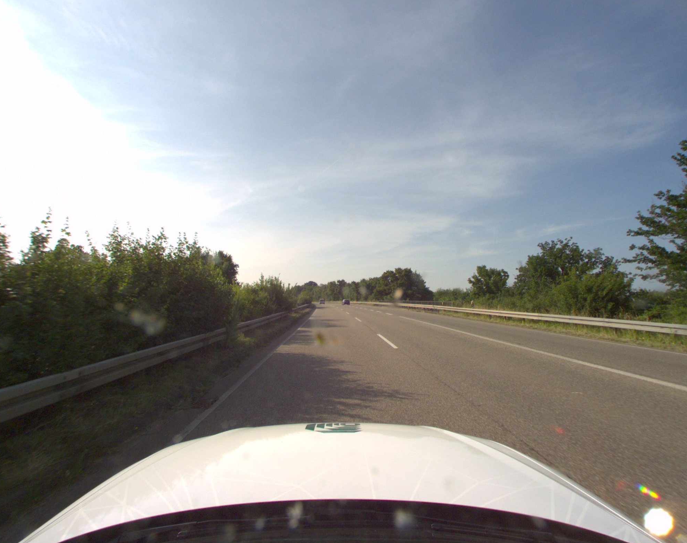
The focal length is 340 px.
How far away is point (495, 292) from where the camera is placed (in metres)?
35.3

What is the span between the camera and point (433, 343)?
36.6ft

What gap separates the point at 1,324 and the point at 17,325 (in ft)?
0.38

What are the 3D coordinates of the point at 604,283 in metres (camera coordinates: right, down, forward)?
(14.56, 0.74, 19.48)

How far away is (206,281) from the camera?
713 centimetres

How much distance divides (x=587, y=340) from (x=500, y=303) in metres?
18.3

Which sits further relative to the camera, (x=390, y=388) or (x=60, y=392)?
(x=390, y=388)

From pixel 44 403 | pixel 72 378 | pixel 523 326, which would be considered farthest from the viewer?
pixel 523 326

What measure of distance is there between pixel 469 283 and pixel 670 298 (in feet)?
62.9

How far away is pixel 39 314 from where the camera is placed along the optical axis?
129 inches

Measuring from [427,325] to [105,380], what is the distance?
16.4 m

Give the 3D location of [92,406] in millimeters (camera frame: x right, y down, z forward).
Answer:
(-3132, 1660, 3921)

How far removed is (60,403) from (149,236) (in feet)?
13.8

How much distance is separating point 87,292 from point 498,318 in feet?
75.2

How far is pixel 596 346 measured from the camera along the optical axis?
1093 centimetres

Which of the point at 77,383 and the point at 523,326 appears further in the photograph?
the point at 523,326

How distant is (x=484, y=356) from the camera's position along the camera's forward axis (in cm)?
860

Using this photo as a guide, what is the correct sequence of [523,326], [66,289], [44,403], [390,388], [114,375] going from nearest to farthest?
1. [44,403]
2. [66,289]
3. [114,375]
4. [390,388]
5. [523,326]

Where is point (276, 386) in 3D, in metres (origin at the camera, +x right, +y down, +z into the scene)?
(-1.21, 2.03, 5.82)

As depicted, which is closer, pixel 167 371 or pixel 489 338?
pixel 167 371

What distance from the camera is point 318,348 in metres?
10.2

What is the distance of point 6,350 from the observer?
306 centimetres

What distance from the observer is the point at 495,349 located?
32.6ft
